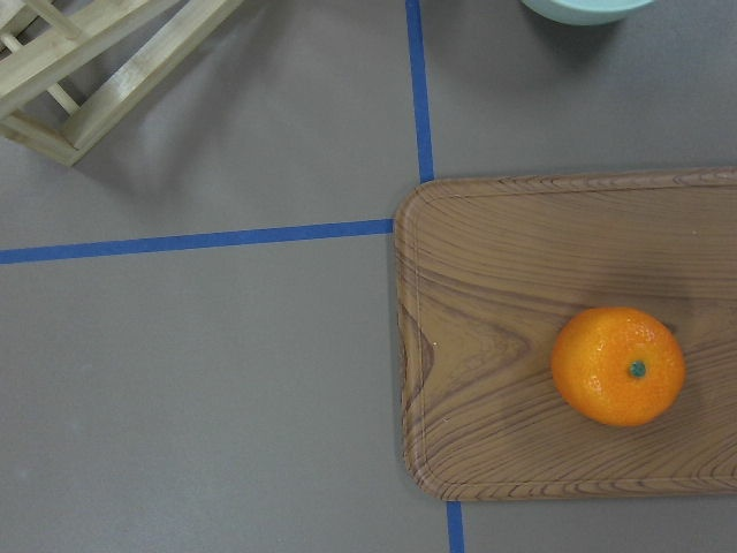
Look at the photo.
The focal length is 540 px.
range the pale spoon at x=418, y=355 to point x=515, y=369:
no pale spoon visible
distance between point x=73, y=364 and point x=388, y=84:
11.8 inches
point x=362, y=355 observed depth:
14.6 inches
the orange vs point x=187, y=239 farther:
point x=187, y=239
